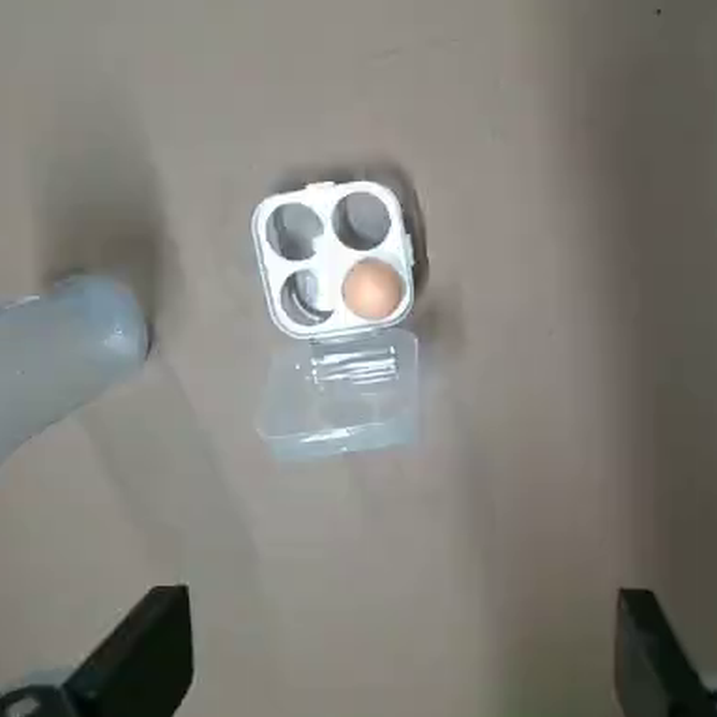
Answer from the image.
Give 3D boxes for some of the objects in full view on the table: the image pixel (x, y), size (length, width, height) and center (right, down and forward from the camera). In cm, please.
- white egg carton: [306, 240], [10.7, 10.4, 2.9], [-1.4, -7.1, 52.3] cm

